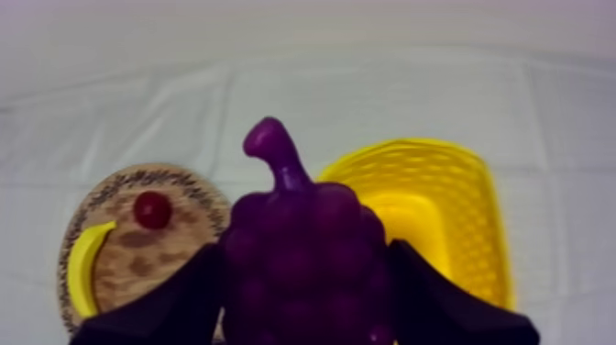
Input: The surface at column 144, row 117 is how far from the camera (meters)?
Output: About 0.496 meters.
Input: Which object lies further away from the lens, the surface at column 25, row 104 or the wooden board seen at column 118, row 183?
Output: Looks like the surface at column 25, row 104.
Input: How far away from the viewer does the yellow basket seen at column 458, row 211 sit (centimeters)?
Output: Roughly 37.0 centimeters.
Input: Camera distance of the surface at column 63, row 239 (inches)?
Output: 16.9 inches or so.
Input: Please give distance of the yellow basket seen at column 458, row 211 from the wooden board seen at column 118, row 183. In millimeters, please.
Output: I get 445 millimeters.
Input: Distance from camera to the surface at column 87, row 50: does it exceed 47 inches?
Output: No
